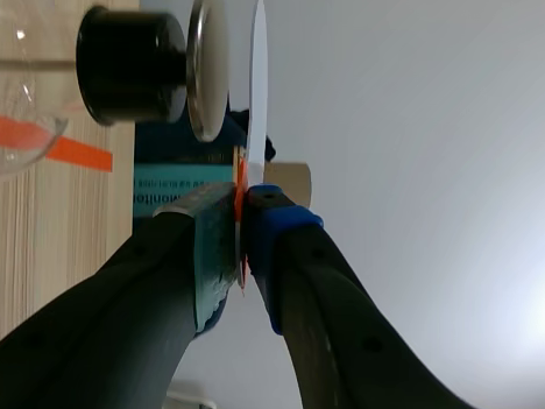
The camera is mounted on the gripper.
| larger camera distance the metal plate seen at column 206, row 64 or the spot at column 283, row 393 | spot at column 283, row 393 |
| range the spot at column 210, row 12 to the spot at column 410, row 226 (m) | 1.2 |
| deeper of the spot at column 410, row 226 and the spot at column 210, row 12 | spot at column 410, row 226 |
